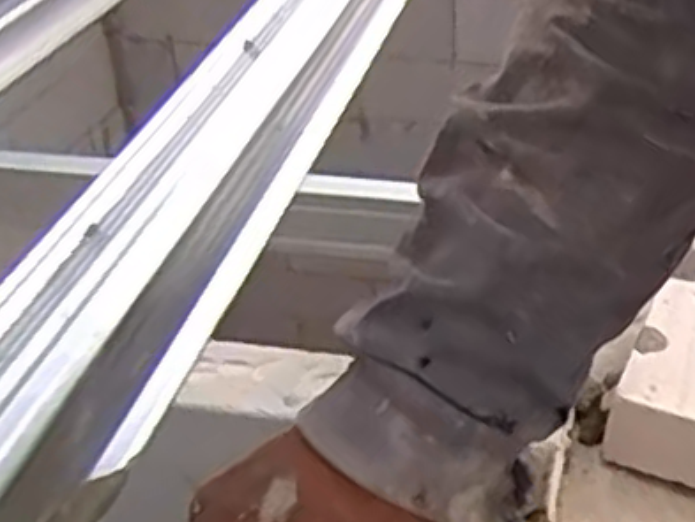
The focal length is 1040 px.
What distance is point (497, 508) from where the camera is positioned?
0.322 meters

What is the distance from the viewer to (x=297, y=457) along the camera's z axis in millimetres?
322

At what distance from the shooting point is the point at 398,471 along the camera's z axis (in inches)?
12.00

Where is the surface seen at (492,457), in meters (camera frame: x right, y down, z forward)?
(0.046, 0.063, 0.323)

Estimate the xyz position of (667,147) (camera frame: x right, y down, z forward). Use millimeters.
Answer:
(96, -33, 308)

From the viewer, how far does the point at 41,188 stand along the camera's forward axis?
1307mm

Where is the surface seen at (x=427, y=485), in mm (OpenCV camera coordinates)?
(24, 68, 307)

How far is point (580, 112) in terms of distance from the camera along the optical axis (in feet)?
0.998

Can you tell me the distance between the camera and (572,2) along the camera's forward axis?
310mm

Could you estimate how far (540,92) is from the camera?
0.316m

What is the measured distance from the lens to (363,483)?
307mm

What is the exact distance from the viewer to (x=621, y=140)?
0.997 feet

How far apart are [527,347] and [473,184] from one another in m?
0.053
